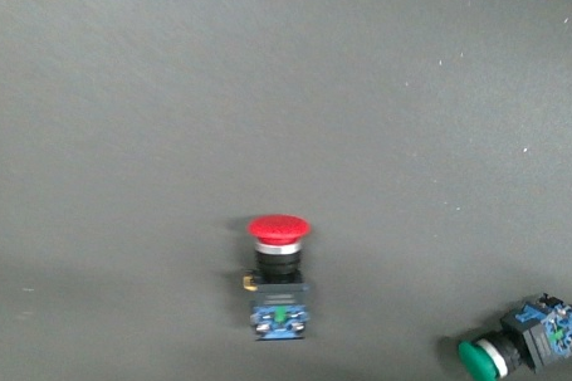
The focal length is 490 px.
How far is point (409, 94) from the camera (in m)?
0.310
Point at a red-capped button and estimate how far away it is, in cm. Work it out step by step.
Pixel: (274, 230)
Endpoints: (249, 230), (309, 230)
Span in pixels = 309 - 249 = 60 px
Real span ≈ 3.7 cm
Distance = focal length · real span / span in pixels = 490 · 3.7 / 60 = 30.2 cm
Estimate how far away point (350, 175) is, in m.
0.321
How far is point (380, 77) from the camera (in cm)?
30.6
